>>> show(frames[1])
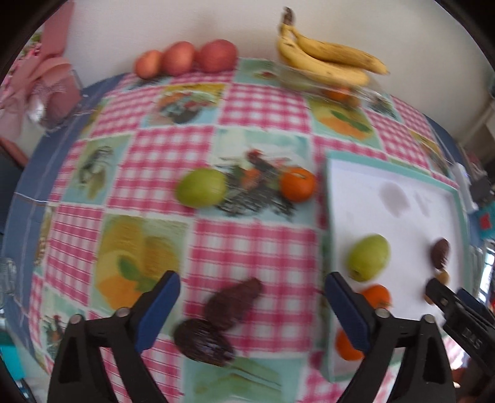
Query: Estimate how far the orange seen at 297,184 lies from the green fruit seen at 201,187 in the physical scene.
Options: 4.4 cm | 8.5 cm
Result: 8.5 cm
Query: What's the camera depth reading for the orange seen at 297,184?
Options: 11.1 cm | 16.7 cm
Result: 16.7 cm
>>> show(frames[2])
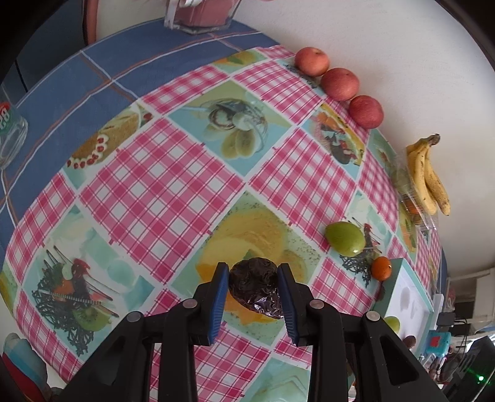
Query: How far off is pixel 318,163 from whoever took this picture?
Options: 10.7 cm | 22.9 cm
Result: 22.9 cm
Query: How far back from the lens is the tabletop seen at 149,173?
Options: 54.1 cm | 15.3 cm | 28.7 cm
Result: 15.3 cm
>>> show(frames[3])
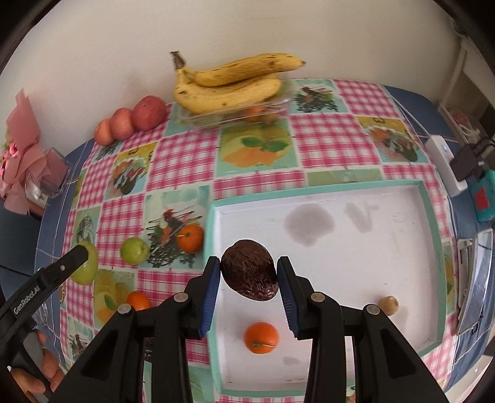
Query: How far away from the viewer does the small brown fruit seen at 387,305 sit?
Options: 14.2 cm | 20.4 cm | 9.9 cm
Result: 14.2 cm
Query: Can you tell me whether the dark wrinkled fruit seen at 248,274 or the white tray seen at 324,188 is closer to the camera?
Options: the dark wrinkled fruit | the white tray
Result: the dark wrinkled fruit
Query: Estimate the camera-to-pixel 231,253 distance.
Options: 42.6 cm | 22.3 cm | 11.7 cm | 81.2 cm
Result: 11.7 cm
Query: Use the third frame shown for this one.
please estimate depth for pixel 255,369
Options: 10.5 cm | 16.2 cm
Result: 16.2 cm
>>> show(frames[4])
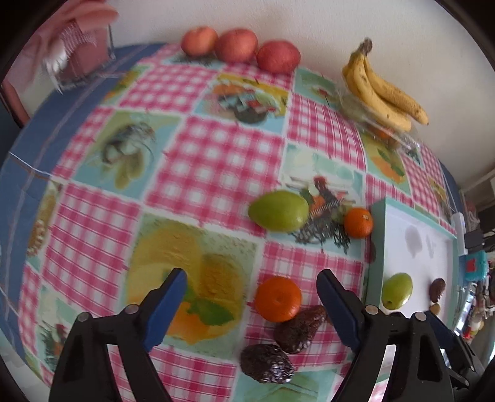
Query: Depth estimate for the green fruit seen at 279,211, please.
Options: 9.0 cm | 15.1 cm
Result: 15.1 cm
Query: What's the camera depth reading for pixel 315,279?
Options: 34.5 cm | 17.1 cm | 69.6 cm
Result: 17.1 cm
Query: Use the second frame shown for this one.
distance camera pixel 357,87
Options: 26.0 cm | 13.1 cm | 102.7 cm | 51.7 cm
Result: 26.0 cm
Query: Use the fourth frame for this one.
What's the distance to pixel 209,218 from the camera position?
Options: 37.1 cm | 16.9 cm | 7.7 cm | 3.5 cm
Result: 16.9 cm
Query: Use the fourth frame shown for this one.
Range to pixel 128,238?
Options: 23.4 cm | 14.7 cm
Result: 14.7 cm
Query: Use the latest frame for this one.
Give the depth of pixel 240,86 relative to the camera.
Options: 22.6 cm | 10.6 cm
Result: 22.6 cm
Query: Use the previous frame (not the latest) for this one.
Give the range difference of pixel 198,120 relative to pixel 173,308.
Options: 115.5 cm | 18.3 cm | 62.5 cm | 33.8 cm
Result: 18.3 cm
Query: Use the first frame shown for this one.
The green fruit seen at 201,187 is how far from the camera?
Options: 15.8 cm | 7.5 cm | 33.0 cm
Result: 15.8 cm
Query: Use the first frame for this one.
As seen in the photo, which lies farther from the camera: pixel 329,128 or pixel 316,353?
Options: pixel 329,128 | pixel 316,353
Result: pixel 329,128
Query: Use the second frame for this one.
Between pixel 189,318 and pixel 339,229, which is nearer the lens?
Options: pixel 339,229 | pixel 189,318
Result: pixel 189,318
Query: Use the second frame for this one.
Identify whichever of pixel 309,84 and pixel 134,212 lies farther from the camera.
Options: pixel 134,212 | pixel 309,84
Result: pixel 309,84
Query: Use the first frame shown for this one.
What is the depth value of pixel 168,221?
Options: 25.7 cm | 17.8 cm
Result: 17.8 cm
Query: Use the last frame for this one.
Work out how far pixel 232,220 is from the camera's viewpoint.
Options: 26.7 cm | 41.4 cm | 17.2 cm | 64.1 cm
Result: 17.2 cm
